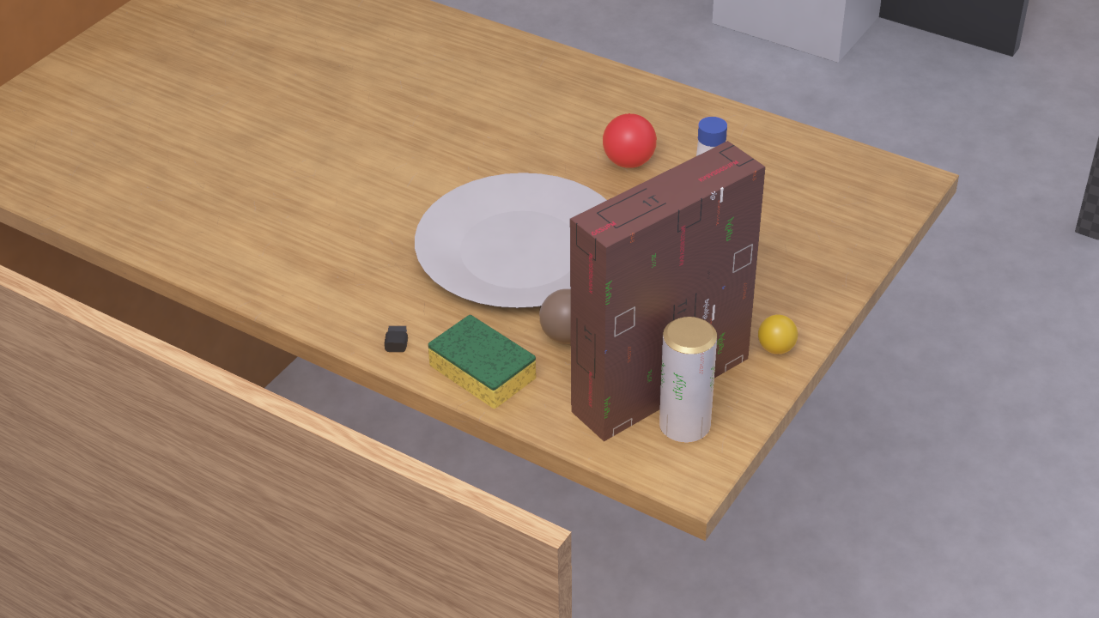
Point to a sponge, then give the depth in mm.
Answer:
(482, 360), 1767 mm

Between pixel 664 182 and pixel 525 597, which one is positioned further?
pixel 664 182

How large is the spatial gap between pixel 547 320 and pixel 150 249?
501 millimetres

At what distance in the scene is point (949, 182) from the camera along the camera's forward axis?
2.040 meters

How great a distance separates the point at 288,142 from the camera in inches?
83.44

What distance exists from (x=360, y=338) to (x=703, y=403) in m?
0.403

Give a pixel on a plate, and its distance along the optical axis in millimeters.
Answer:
[503, 238], 1965 millimeters

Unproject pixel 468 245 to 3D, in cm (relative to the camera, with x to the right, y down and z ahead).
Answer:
(-9.5, -7.5, 195.7)

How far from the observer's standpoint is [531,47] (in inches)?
89.58

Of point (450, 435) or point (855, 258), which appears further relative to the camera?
point (450, 435)

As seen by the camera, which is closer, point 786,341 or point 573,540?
point 786,341

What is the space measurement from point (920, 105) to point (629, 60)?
0.661m

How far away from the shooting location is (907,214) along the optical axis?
1.995 m

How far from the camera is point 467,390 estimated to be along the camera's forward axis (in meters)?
1.777

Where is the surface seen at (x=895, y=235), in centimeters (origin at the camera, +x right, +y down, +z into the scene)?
(40.7, -8.6, 196.5)

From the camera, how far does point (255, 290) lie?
1908 millimetres

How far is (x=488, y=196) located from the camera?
201.0 centimetres

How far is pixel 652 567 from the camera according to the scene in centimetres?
271.9

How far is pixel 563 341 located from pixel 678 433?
0.590ft
